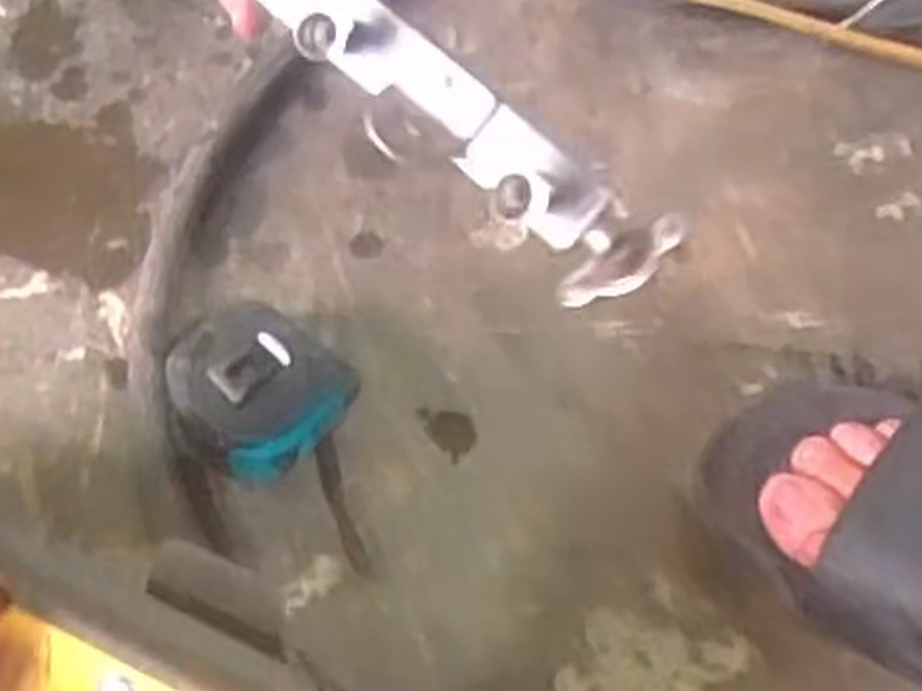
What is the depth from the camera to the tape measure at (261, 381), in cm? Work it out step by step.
Edge pixels: (186, 330), (318, 451)
Real size across the line of sight ≈ 7.6 cm
Apparent size = sqrt((318 - 186)^2 + (451 - 330)^2) = 179 px
Focal length ≈ 1330 px
Distance from the camera = focal length * real size / apparent size = 1330 * 7.6 / 179 = 56.5 cm
